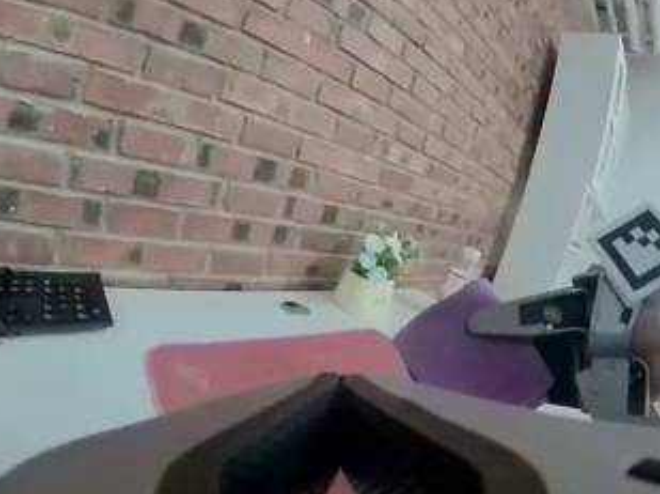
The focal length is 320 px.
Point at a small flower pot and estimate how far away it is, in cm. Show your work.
Position in the image: (368, 300)
Edges: (337, 289), (392, 304)
Span in pixels = √((392 − 337)² + (304 − 289)²) = 57 px
True span ≈ 12.2 cm
Distance = focal length × true span ÷ span in pixels = 320 × 12.2 ÷ 57 = 68.5 cm
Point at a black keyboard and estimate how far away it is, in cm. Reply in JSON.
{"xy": [54, 300], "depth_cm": 31.0}
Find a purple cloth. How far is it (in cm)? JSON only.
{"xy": [438, 349], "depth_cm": 29.2}
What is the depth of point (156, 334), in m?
0.374
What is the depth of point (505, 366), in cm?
24.9
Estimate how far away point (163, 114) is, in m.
0.430
